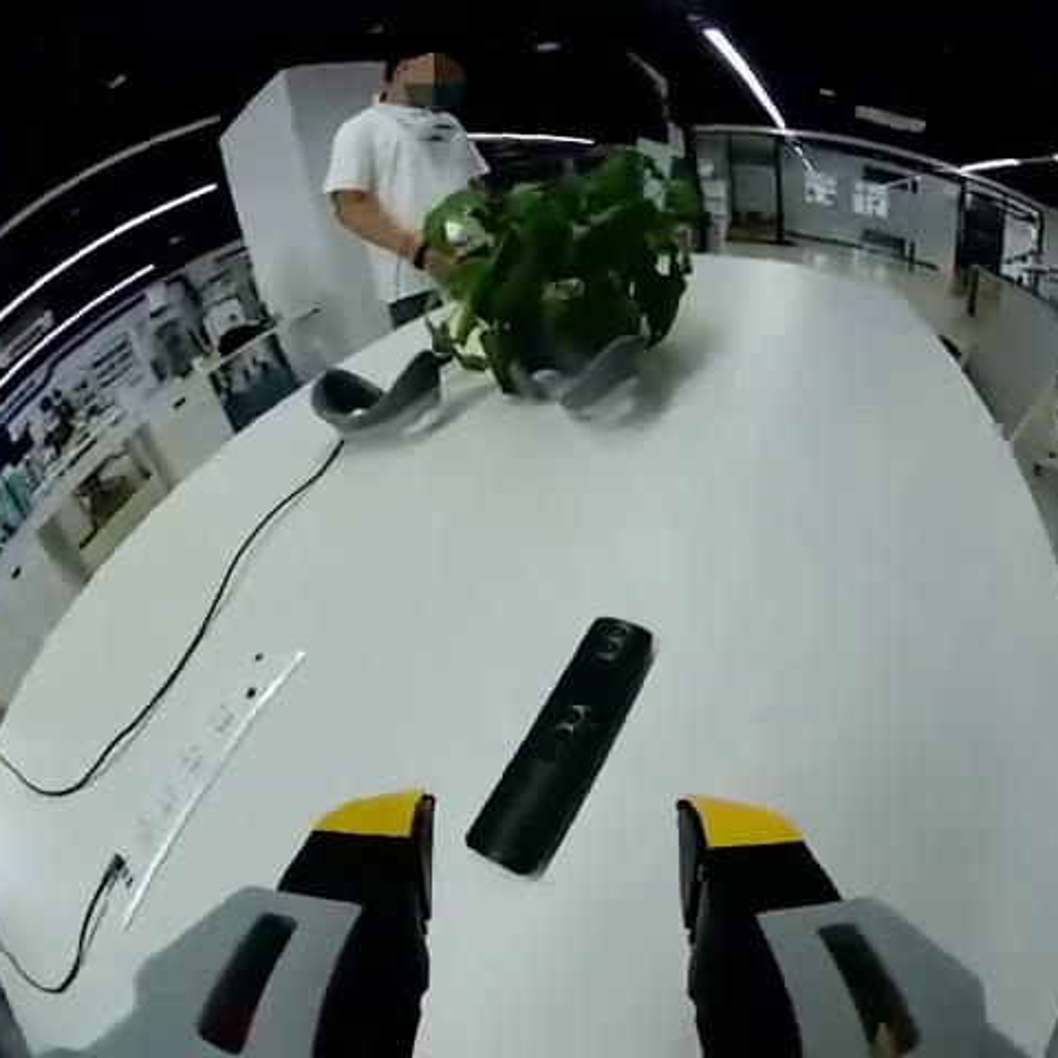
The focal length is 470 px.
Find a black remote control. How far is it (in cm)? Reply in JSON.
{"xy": [563, 741], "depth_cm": 22.3}
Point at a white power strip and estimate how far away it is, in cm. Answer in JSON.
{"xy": [208, 748], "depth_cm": 24.8}
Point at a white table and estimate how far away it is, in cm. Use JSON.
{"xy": [849, 574], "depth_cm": 27.4}
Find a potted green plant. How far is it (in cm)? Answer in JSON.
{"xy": [560, 252], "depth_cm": 39.5}
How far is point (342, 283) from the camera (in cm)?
202.6
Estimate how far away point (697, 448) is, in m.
0.396
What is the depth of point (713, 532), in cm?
32.1
